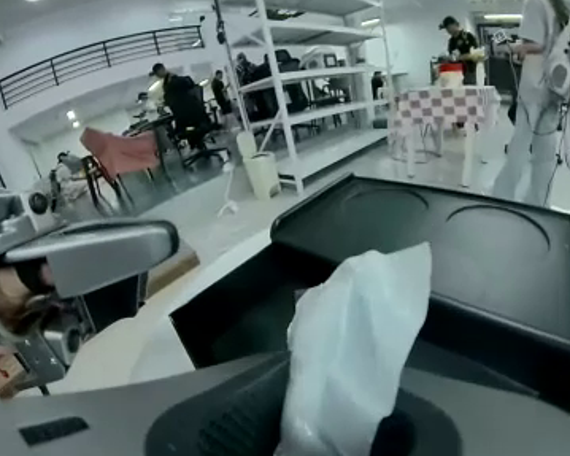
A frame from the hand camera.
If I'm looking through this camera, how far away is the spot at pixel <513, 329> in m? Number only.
0.09
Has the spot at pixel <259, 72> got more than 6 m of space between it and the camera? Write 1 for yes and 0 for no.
0
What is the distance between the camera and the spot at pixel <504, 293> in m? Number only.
0.11
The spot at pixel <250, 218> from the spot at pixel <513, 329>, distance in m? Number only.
2.03
